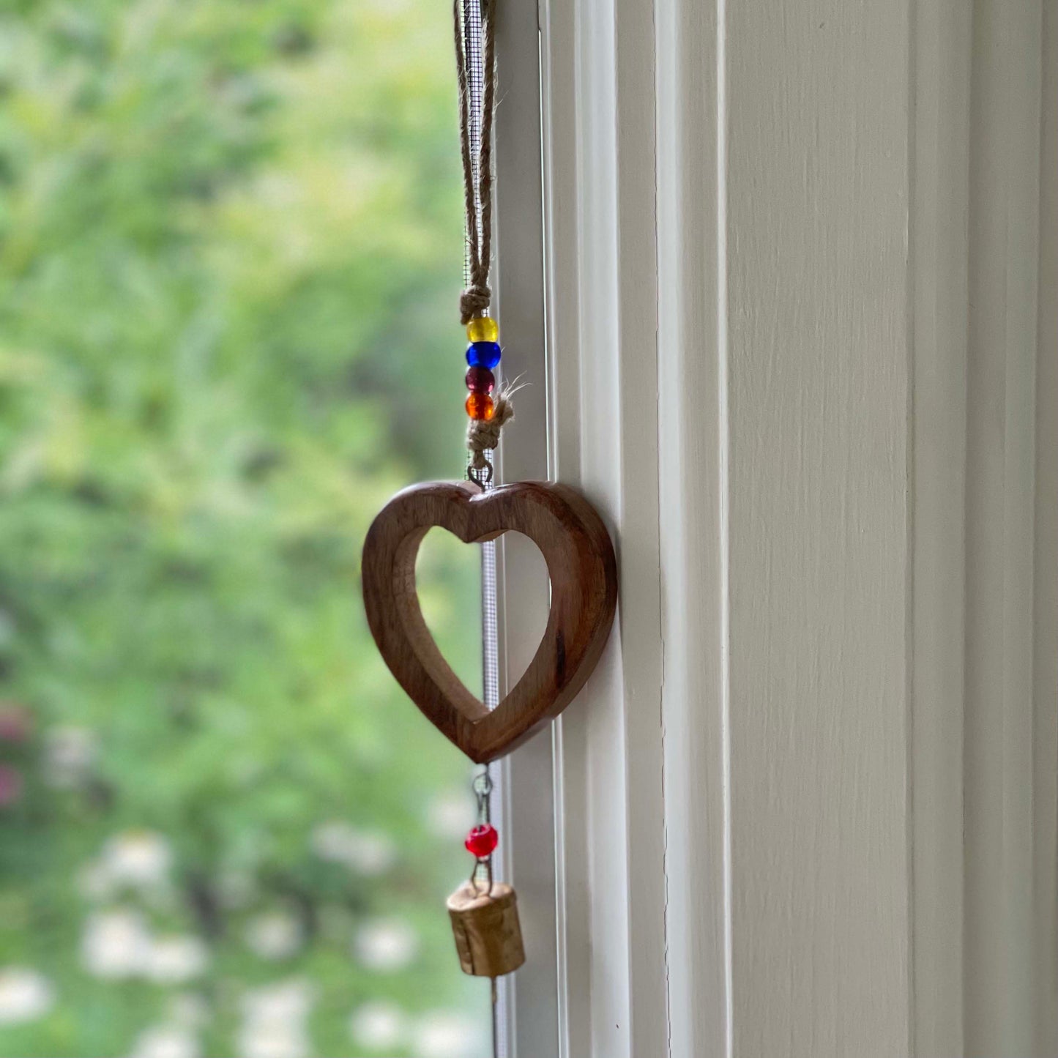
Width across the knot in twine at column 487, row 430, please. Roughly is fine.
Approximately 10 mm
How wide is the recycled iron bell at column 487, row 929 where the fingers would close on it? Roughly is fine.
Approximately 20 mm
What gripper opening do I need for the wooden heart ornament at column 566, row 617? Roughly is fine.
Approximately 79 mm
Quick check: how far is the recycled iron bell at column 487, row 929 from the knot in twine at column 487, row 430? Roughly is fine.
Approximately 152 mm
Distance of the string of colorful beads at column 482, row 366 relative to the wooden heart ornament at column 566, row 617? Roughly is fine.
Approximately 81 mm
